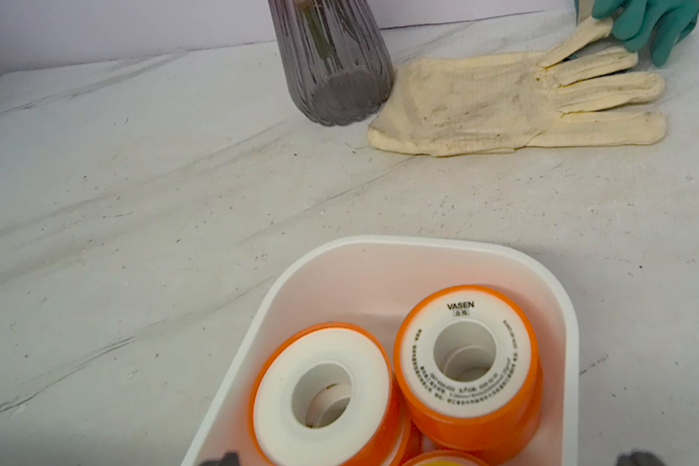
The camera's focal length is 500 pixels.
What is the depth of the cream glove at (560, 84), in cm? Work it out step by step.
Real size: about 23.6 cm
Opposite edges: (391, 94), (662, 79)
Size in pixels = sqrt((662 - 391)^2 + (94 - 79)^2) = 271 px
Depth = focal length * real size / size in pixels = 500 * 23.6 / 271 = 43.5 cm
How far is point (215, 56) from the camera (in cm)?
63.4
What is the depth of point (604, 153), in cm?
39.6
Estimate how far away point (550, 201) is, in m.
0.37
